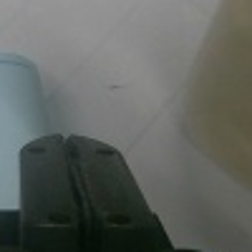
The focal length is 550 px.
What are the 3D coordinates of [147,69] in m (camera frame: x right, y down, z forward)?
(0.006, -0.019, 0.189)

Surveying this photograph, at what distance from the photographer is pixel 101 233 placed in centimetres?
7.8

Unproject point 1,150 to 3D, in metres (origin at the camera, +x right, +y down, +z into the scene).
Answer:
(-0.033, 0.006, 0.140)

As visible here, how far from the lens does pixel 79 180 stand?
0.093 metres

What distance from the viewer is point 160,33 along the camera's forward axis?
19.4 cm

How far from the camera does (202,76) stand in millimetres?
149

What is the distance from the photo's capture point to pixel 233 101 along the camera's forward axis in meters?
0.136

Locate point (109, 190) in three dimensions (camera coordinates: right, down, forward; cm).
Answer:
(-0.3, 1.0, 8.9)

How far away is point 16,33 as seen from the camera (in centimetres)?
19.0

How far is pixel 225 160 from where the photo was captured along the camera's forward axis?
6.38 inches

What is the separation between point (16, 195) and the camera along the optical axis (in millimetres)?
136

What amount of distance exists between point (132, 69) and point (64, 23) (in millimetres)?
29

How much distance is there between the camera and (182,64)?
0.625ft
